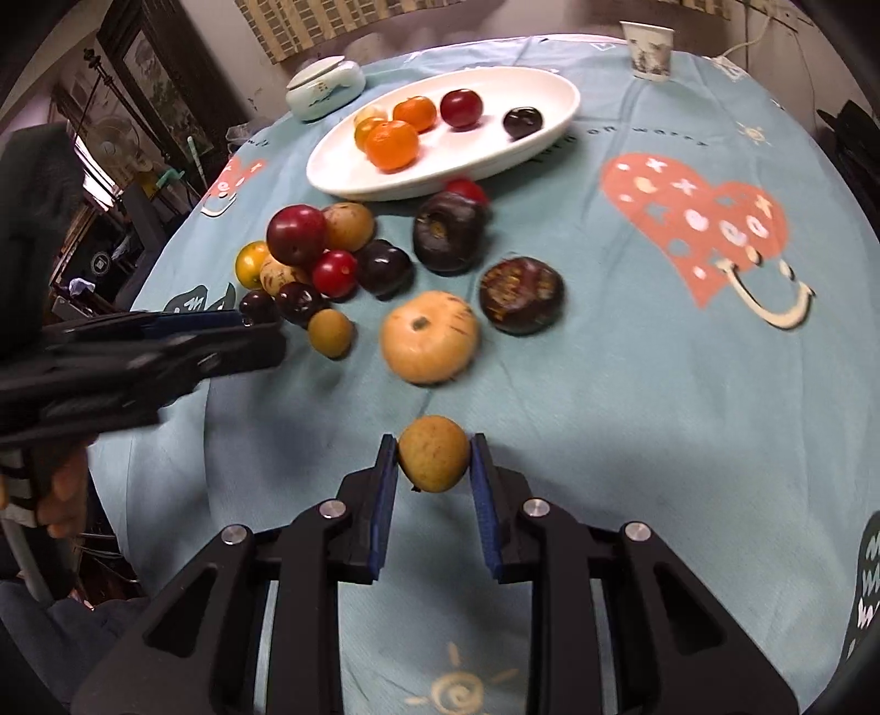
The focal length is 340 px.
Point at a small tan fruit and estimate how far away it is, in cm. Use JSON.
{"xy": [434, 456], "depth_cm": 10.5}
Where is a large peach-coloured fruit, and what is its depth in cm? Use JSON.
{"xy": [430, 337], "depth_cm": 14.2}
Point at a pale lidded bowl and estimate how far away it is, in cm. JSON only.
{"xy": [325, 88], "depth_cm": 37.0}
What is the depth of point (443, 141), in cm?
25.5
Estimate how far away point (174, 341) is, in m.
0.086
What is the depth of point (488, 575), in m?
0.117
